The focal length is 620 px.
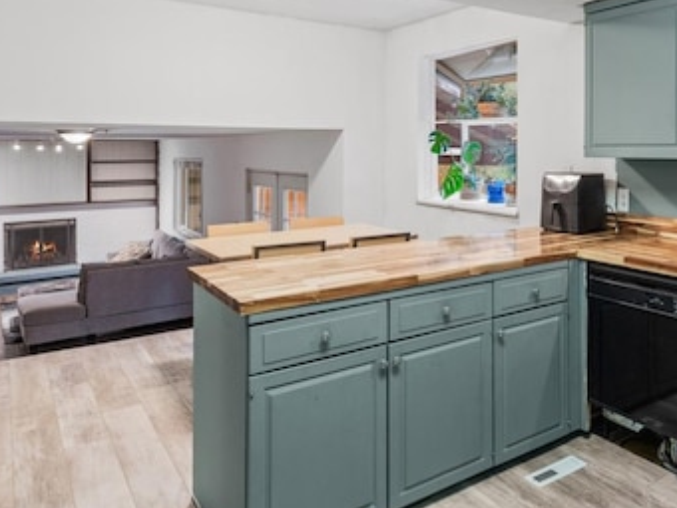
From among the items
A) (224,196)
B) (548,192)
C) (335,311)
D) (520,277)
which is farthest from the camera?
(224,196)

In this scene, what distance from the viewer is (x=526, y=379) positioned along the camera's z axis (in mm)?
2622

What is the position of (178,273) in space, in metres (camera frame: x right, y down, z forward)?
(-1.27, 0.14, 5.51)

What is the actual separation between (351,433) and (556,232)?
1.64 meters

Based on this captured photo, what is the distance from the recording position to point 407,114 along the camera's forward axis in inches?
198

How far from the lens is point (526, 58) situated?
372cm

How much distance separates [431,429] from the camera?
94.4 inches

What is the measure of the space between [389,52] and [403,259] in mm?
3168

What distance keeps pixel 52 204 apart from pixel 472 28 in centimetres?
766

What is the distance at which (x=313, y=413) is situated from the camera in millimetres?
2147

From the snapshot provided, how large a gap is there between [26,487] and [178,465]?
0.57 metres

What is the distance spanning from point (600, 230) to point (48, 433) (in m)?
2.98

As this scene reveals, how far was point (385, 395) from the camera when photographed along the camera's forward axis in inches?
89.5

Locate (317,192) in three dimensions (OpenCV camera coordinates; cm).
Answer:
(-16, -58, 580)

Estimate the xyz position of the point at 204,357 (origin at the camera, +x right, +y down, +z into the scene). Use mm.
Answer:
(-458, 359, 2406)

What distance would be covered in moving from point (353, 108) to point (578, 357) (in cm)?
318

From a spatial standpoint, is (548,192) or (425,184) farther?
(425,184)

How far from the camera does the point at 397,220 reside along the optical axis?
528 centimetres

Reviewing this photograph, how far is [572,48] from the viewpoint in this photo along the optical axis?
3370 mm

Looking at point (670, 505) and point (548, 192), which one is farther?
point (548, 192)

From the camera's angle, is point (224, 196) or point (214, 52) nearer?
point (214, 52)

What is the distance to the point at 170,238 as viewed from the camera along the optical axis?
6.55 metres

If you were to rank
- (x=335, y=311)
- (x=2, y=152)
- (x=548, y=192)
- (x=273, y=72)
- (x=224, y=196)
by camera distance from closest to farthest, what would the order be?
(x=335, y=311)
(x=548, y=192)
(x=273, y=72)
(x=224, y=196)
(x=2, y=152)
